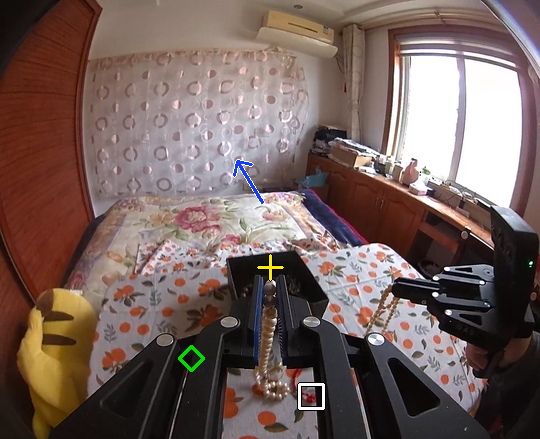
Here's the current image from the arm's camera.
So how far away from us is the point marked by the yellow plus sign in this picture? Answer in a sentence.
I'd estimate 37 cm.
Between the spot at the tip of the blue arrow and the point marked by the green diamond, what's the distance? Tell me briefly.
About 215 cm.
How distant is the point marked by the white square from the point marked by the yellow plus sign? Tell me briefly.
Around 23 cm, point to point.
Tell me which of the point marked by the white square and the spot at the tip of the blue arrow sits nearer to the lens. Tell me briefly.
the point marked by the white square
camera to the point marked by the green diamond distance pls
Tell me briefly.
6 cm from the camera.
